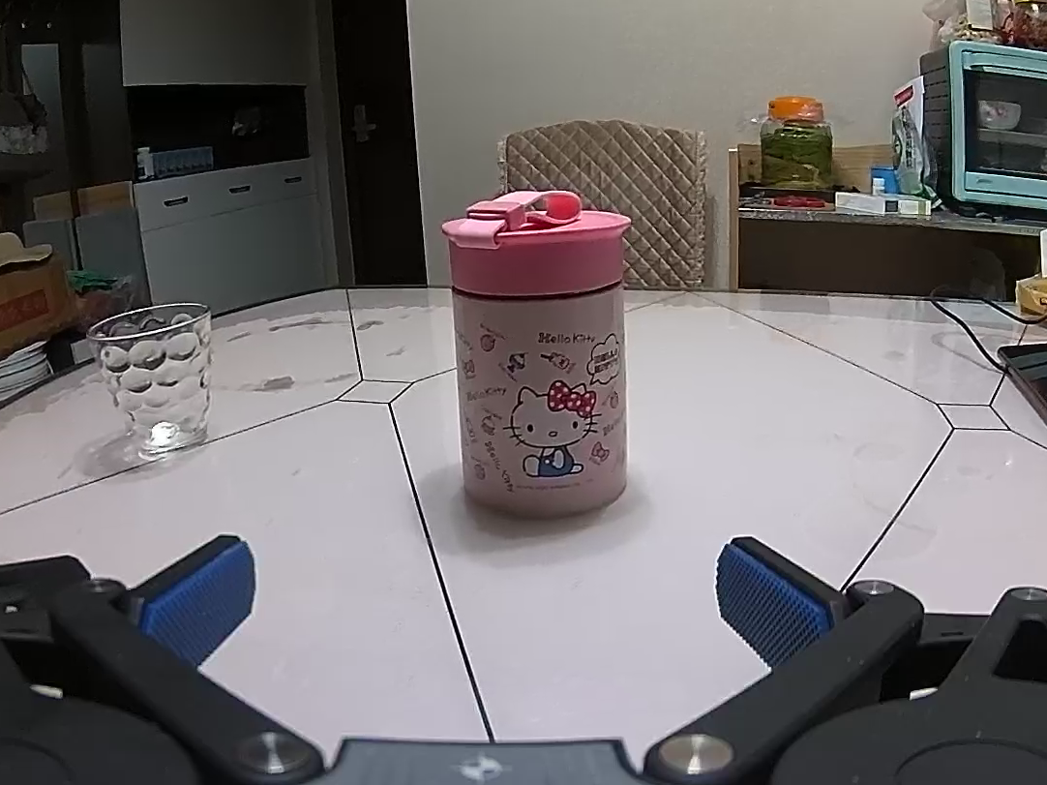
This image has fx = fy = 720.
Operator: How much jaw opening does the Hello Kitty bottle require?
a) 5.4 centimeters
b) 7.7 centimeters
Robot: b
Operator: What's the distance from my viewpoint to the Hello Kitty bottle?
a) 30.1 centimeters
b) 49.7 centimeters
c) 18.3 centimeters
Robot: a
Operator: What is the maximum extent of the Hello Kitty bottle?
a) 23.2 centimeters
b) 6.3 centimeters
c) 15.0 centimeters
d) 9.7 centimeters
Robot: c
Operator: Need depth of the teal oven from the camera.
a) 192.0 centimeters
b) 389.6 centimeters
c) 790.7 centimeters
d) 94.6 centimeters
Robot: d
